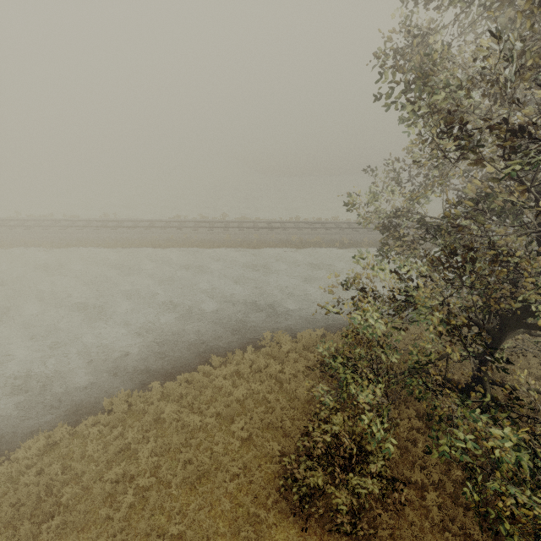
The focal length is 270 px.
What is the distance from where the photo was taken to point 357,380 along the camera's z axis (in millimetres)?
7766

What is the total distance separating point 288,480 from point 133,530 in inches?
169

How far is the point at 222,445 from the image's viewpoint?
955cm

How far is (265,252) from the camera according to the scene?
23.6 meters

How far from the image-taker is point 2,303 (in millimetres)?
16234

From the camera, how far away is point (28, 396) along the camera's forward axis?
1095 centimetres

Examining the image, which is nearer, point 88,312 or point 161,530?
point 161,530

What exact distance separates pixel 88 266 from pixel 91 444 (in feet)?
49.5

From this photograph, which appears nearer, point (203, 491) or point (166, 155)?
point (203, 491)

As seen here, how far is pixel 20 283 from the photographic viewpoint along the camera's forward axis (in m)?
18.1

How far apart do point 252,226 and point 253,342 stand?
1431 cm

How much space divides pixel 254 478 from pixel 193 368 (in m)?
5.38

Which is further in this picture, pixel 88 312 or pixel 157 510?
pixel 88 312

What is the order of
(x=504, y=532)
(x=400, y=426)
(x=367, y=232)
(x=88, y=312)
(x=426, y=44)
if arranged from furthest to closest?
(x=367, y=232)
(x=88, y=312)
(x=400, y=426)
(x=504, y=532)
(x=426, y=44)

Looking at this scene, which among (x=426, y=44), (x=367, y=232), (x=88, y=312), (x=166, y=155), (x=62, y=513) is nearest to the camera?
(x=426, y=44)

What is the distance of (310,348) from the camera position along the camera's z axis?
1344cm

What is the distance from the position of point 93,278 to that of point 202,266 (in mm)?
7449

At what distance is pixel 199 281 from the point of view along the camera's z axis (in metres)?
19.0

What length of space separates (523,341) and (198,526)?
39.7 ft

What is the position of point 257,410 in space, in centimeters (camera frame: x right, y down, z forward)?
(-51, 541, 1045)
